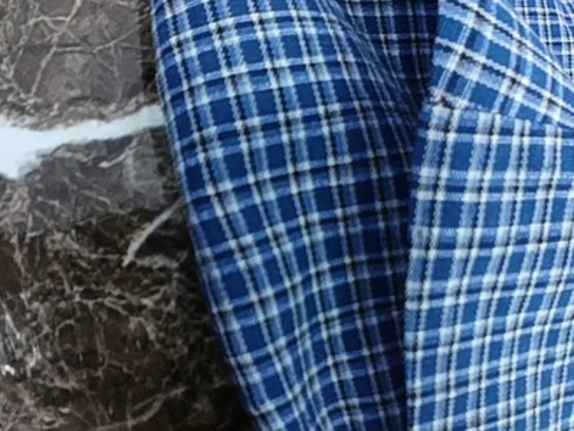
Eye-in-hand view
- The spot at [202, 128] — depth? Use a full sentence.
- The estimated depth of the spot at [202, 128] from the camera is 8.2 centimeters.
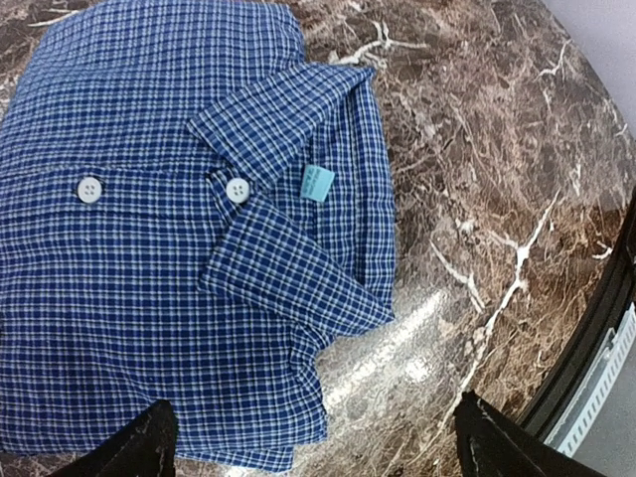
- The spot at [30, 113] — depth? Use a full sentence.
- The estimated depth of the spot at [30, 113] from the camera is 14.4 centimeters.
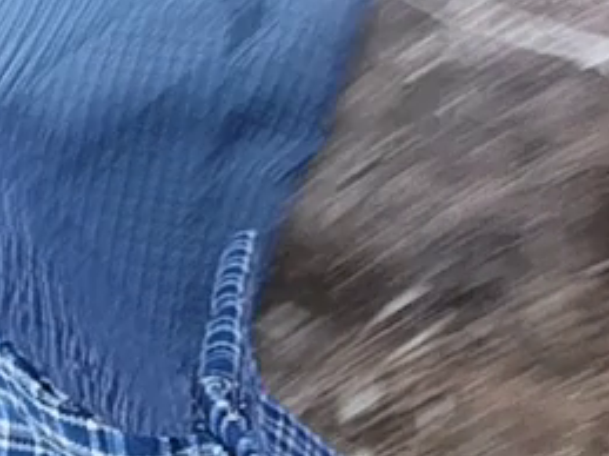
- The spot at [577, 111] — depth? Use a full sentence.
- The estimated depth of the spot at [577, 111] from the camera is 37.2 centimeters.
